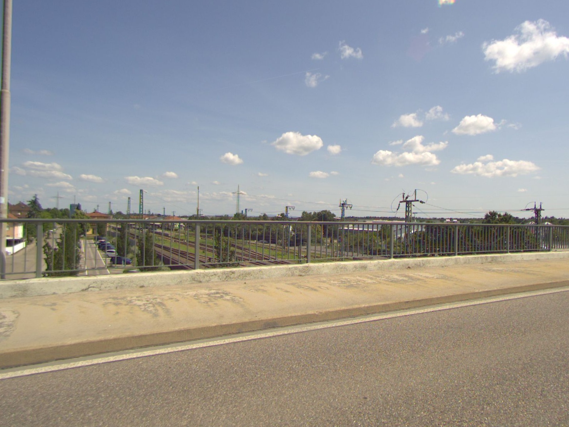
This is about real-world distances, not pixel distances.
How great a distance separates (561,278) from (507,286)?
2.18 m

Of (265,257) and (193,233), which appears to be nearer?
(193,233)

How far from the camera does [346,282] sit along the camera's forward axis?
730 cm

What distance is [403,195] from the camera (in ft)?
113

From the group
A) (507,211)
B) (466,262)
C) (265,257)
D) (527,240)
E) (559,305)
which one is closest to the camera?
(559,305)

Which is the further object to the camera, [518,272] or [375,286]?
[518,272]

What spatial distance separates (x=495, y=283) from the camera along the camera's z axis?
7.48 m

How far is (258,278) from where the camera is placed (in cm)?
756

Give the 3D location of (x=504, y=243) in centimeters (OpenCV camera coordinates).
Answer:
(709, 92, 1209)

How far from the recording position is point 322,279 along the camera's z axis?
7.60 meters

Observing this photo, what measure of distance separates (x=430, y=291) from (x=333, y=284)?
67.5 inches

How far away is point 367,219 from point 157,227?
4.96 m

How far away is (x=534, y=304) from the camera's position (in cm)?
647

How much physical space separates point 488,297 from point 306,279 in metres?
3.40

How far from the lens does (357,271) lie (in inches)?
340

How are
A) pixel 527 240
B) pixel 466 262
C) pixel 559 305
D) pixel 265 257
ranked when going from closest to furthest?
1. pixel 559 305
2. pixel 265 257
3. pixel 466 262
4. pixel 527 240

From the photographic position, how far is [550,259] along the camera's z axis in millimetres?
11678

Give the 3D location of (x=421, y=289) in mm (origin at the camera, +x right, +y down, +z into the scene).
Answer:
(2435, 1293, 6676)

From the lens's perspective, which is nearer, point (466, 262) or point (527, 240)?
point (466, 262)

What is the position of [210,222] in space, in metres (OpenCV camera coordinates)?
(-1.43, 0.17, 7.44)

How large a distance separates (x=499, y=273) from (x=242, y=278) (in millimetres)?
5989

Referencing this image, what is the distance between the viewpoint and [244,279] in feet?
24.1

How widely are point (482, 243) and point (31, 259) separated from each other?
37.6ft
